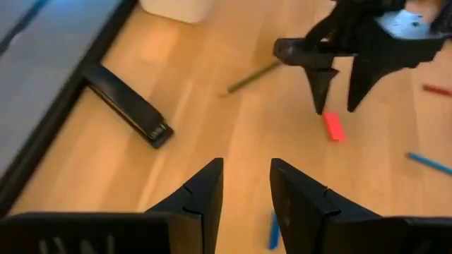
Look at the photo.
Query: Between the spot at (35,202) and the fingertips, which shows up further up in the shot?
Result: the fingertips
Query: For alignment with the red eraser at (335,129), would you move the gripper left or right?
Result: right
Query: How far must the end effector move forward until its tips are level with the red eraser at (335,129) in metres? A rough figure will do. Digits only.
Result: 0.23
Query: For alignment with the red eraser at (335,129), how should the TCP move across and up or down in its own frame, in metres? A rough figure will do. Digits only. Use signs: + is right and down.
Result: (0.15, 0.06)
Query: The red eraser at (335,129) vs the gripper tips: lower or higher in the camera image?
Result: higher
